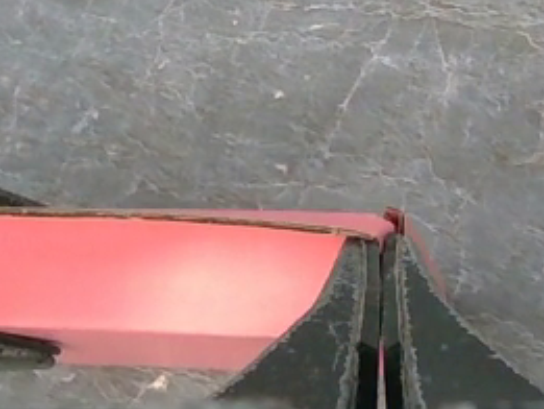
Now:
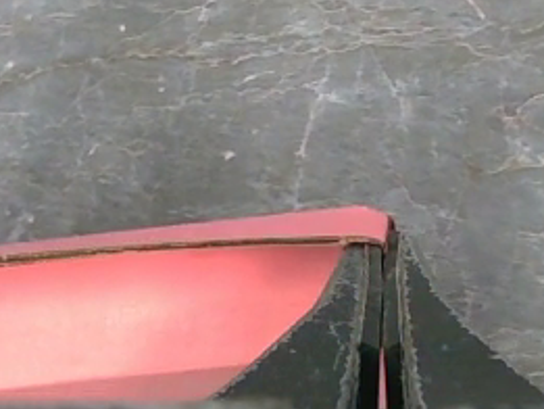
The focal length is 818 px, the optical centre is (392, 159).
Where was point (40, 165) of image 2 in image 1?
[115, 69]
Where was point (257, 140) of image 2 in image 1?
[307, 86]
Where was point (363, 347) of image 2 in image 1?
on the gripper
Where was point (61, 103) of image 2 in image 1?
[146, 17]
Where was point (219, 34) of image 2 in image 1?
out of view
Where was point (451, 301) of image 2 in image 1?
[445, 284]
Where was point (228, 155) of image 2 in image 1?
[277, 94]
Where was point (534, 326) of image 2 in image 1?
[516, 319]
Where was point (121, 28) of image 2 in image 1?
out of view
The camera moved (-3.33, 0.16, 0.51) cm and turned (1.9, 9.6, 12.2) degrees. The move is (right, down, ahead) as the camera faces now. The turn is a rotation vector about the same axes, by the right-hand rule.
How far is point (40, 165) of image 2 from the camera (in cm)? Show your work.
Same point in image 1: (115, 69)
Lens distortion: small
Without the rotation = (115, 69) rotated by (-1.9, -9.6, -12.2) degrees = (-58, 171)
Shift in x = -58 - 40 = -98 px
Pixels from centre = -58 - 392 = -450 px
Depth = (focal length * move right - pixels from centre * move ahead) / shift = (818 * (-3.33) - (-450) * 0.51) / (-98) = (-2723.94 - (-229.5)) / (-98) = -2494.44 / (-98) = 25.5 cm
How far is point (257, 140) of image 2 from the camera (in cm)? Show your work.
Same point in image 1: (307, 86)
Lens distortion: small
Without the rotation = (307, 86) rotated by (-1.9, -9.6, -12.2) degrees = (155, 146)
Shift in x = 155 - 257 = -102 px
Pixels from centre = 155 - 392 = -237 px
Depth = (focal length * move right - pixels from centre * move ahead) / shift = (818 * (-3.33) - (-237) * 0.51) / (-102) = (-2723.94 - (-120.87)) / (-102) = -2603.07 / (-102) = 25.5 cm
